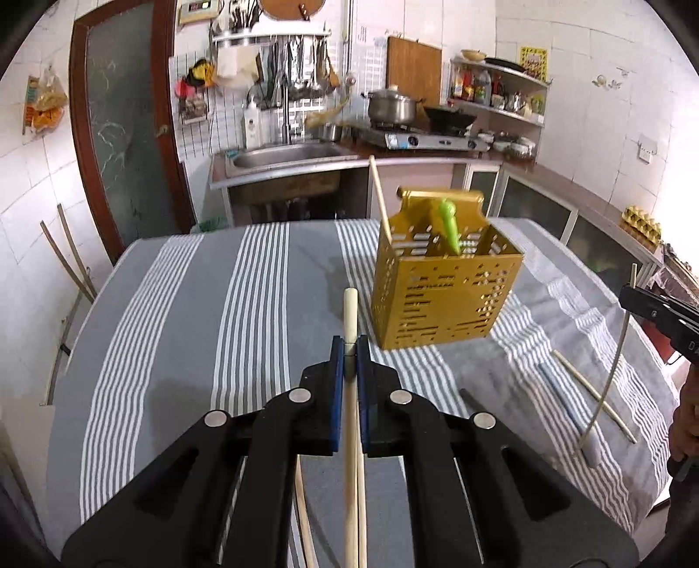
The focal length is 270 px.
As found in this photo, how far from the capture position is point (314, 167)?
90.3 centimetres

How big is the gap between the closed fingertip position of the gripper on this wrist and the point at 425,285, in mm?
144

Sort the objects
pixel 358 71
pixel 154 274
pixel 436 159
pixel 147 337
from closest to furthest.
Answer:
pixel 147 337, pixel 154 274, pixel 436 159, pixel 358 71

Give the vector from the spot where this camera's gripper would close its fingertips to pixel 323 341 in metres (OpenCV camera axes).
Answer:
(-0.030, 0.038, 0.182)

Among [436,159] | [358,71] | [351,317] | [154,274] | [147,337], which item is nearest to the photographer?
[351,317]

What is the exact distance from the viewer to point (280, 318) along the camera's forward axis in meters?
0.335

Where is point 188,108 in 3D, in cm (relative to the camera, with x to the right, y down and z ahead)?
(-70.5, -75.1, 85.5)

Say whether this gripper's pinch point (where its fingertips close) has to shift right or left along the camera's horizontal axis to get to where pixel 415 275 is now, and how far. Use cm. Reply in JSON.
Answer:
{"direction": "right", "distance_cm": 6.1}

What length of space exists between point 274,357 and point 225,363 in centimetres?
5.9

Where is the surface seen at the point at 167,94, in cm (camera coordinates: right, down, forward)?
(-90.1, -91.4, 87.0)

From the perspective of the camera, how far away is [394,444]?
65 mm

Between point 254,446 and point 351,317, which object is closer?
point 254,446

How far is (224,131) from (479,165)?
1363 mm

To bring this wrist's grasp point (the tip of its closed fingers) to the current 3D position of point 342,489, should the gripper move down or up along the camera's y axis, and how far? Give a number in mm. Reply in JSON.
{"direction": "down", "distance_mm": 148}

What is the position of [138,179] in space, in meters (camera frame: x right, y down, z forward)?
(-1.144, -0.540, 1.057)

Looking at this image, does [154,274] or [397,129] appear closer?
[154,274]

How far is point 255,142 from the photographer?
3.910 feet

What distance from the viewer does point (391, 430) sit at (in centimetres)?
6.9

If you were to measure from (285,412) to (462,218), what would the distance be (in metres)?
0.295

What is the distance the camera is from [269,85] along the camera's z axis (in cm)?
104.3

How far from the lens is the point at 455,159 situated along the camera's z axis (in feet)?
3.773

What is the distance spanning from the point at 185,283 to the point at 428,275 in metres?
0.357

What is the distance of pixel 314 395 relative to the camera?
0.083 meters

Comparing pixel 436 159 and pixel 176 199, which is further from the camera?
pixel 176 199

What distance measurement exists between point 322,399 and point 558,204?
154.0 centimetres

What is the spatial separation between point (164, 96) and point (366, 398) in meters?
1.535

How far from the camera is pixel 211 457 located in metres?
0.051
